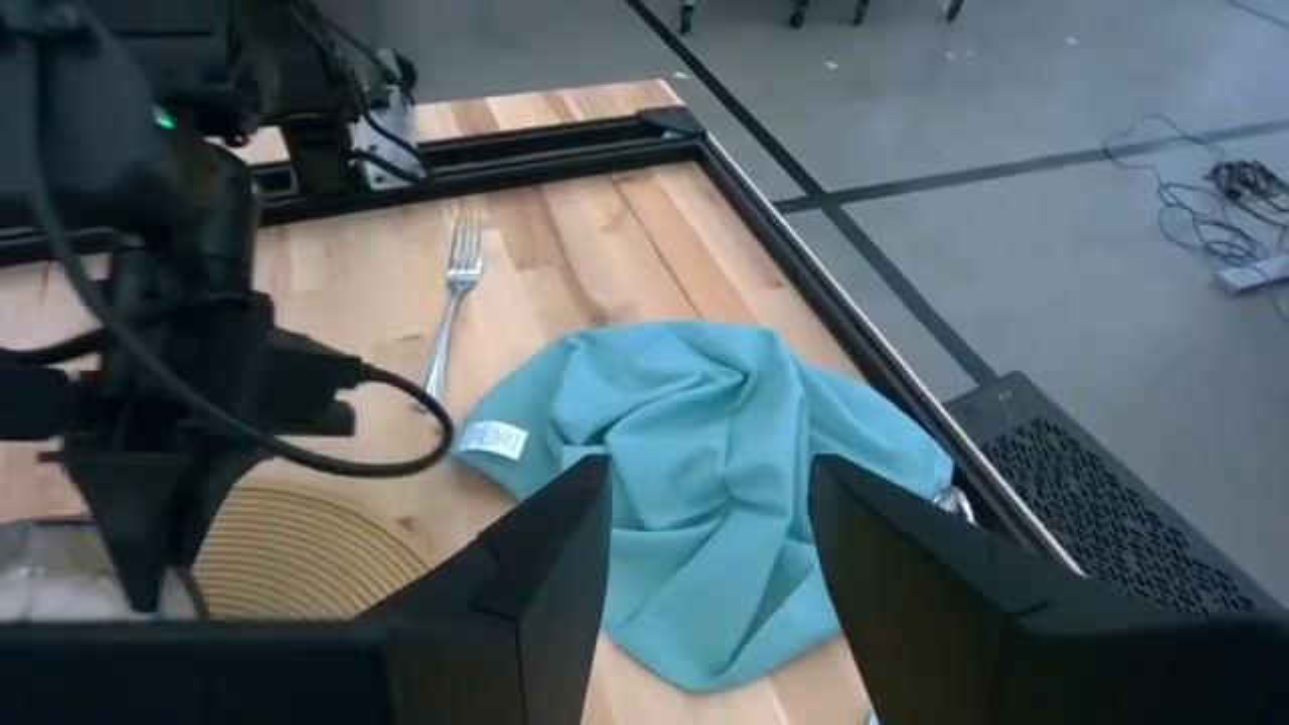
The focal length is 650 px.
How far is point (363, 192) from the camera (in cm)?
59.9
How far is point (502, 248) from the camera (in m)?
0.59
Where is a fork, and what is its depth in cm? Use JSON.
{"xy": [468, 250], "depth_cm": 57.9}
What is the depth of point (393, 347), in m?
0.50
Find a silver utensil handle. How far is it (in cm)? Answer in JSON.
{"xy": [454, 301], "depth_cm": 53.5}
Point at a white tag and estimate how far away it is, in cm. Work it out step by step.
Position in the image: (490, 436)
Edge pixels: (464, 434), (523, 443)
Span in the image = sqrt((523 - 464)^2 + (443 - 434)^2) = 60 px
True span ≈ 4.0 cm
Depth = focal length * true span / span in the image = 650 * 4.0 / 60 = 43.3 cm
